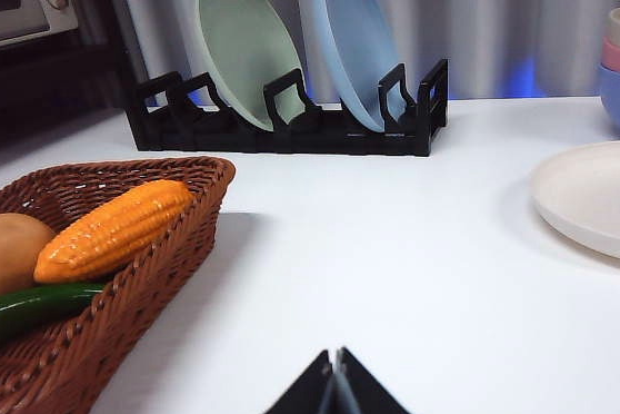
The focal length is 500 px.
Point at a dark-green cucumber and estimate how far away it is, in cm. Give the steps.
Location: (21, 313)
Edge pixels: (26, 289), (40, 326)
Size in the image = sqrt((40 - 26)**2 + (326 - 289)**2) = 40 px
Actual size ~ 2.4 cm
Depth = focal length * actual size / size in the image = 500 * 2.4 / 40 = 30.0 cm
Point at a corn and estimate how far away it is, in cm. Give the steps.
Location: (113, 230)
Edge pixels: (37, 281), (187, 189)
Size in the image = sqrt((187 - 37)**2 + (281 - 189)**2) = 176 px
Actual size ~ 12.3 cm
Depth = focal length * actual size / size in the image = 500 * 12.3 / 176 = 34.9 cm
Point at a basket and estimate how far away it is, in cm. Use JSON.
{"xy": [139, 289], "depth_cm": 27.2}
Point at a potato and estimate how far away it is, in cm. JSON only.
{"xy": [3, 254], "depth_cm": 30.8}
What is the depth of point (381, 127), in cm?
55.0
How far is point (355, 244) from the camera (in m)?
0.396
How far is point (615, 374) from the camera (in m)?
0.253
